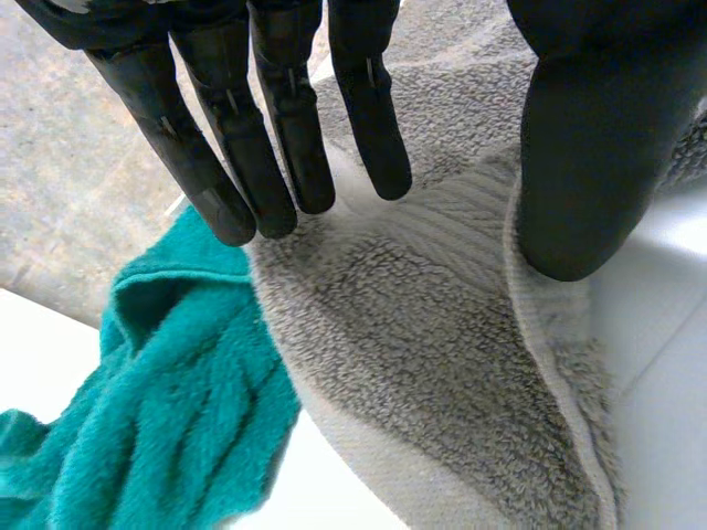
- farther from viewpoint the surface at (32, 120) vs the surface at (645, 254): the surface at (32, 120)
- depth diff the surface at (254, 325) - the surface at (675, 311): 9.1 centimetres
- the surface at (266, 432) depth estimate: 17.7 centimetres
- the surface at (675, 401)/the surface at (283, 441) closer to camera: the surface at (675, 401)
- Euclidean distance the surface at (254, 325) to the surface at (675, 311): 15.6 centimetres
